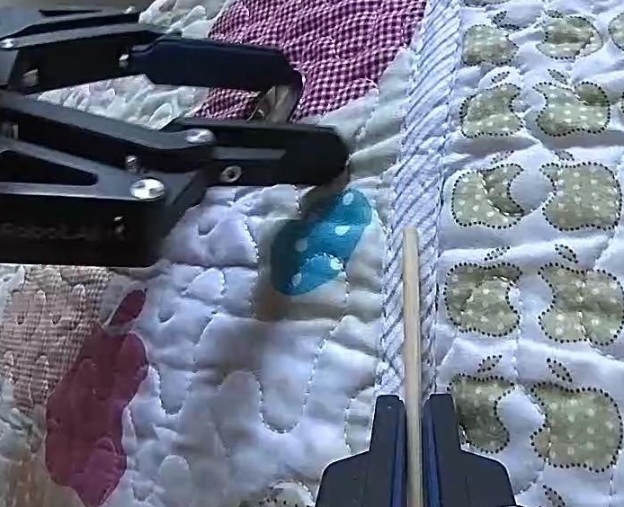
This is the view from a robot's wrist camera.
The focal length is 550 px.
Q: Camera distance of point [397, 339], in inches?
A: Approx. 5.3 in.
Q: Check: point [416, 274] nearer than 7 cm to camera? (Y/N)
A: N.
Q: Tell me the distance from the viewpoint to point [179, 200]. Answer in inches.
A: Approx. 5.1 in.
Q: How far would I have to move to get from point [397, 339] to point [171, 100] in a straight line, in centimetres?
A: Approx. 18.4 cm.
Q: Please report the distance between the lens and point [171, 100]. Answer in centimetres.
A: Approx. 26.1 cm.
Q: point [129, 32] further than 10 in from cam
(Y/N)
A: N.
